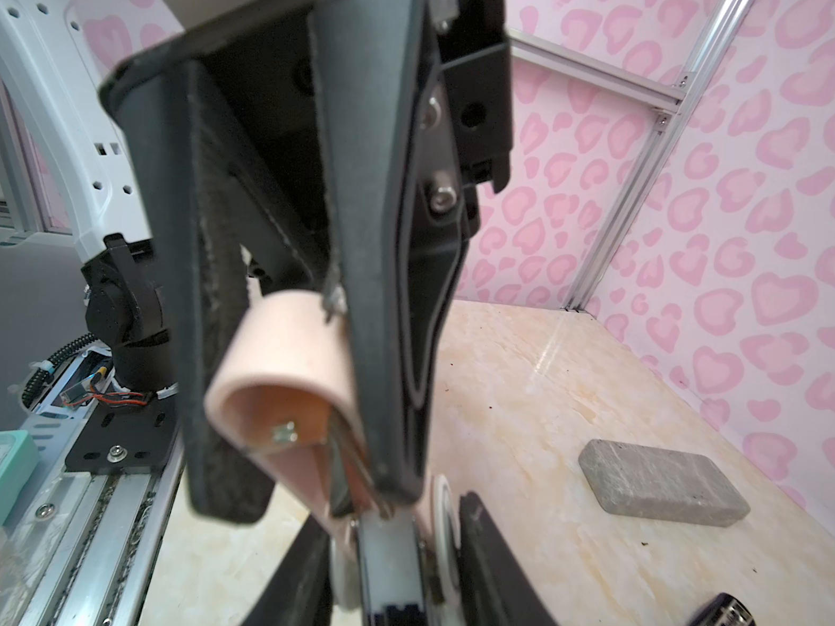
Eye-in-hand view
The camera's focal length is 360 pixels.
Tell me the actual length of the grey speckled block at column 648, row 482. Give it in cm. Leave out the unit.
17

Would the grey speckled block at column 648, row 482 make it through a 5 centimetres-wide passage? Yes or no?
no

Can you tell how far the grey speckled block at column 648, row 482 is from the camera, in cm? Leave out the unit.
37

